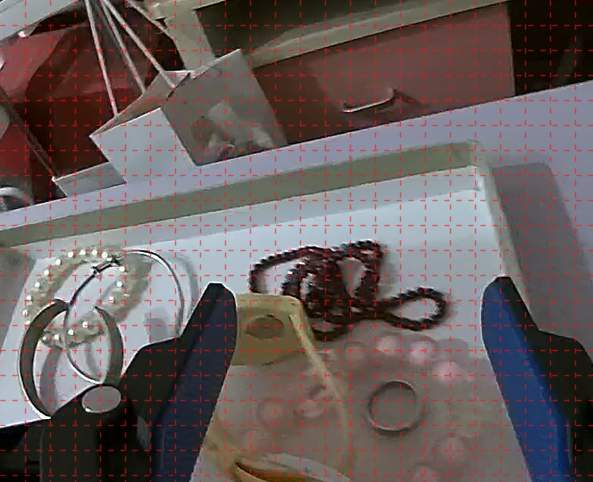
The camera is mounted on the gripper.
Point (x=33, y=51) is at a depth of 0.676 m.
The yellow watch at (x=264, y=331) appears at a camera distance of 0.205 m.
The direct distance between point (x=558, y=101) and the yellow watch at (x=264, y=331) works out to 0.191 m.
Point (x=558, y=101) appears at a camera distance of 0.255 m.
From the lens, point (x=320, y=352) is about 0.209 m away.
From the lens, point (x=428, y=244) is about 0.227 m away.
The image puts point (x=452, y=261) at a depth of 0.218 m.
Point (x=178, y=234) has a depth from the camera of 0.277 m.
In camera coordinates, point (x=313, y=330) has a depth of 0.219 m.
